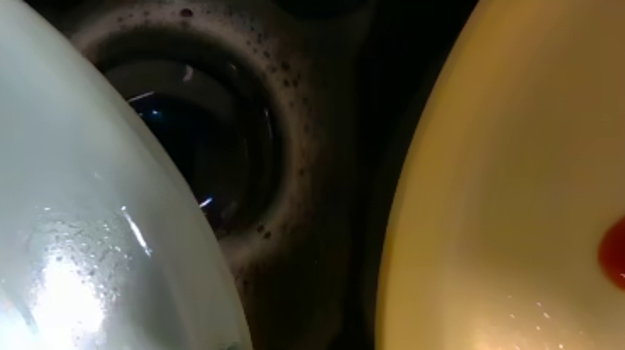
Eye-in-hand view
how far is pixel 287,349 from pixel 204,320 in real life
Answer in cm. 1.8
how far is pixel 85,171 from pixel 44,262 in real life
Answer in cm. 2.0
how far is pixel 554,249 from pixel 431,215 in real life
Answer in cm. 2.3
